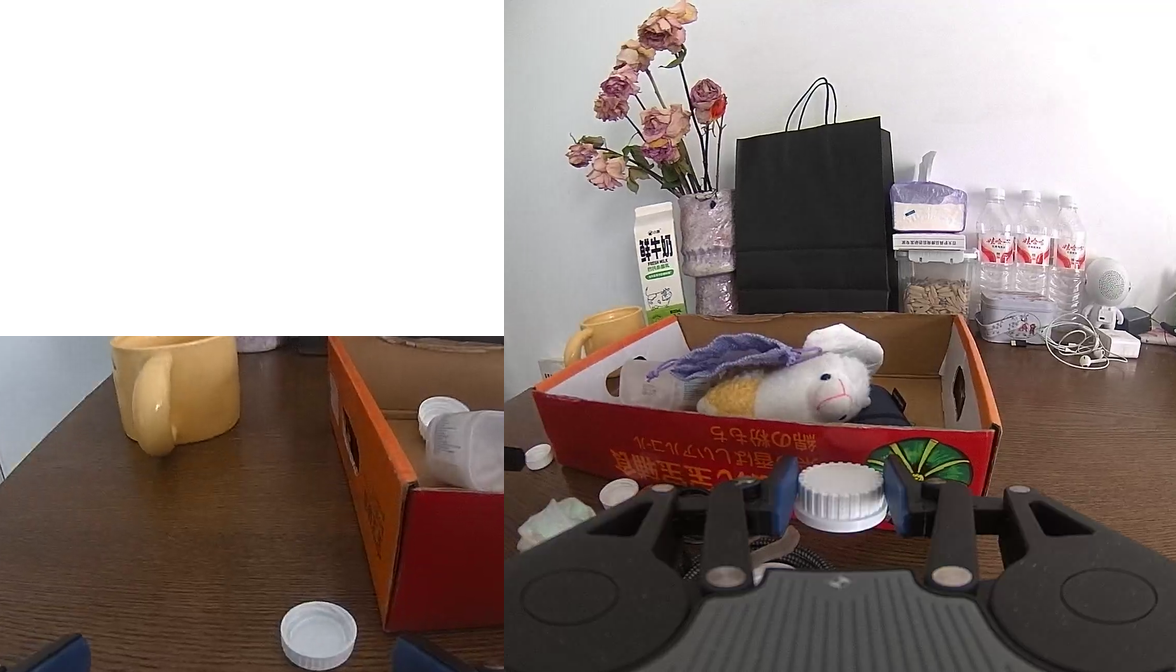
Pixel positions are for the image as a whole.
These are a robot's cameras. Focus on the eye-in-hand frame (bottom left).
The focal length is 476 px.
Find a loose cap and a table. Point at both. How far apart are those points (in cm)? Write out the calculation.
Loose cap: at (317, 634), depth ~ 17.8 cm
Table: at (148, 553), depth ~ 24.3 cm
Difference across the image ~ 8.2 cm
Depth difference = 24.3 - 17.8 = 6.5 cm
Distance = sqrt(difference across the image**2 + depth difference**2) = sqrt(8.2**2 + 6.5**2) = 10.5 cm
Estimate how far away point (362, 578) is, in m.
0.22
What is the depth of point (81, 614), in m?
0.21
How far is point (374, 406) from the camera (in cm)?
20.0
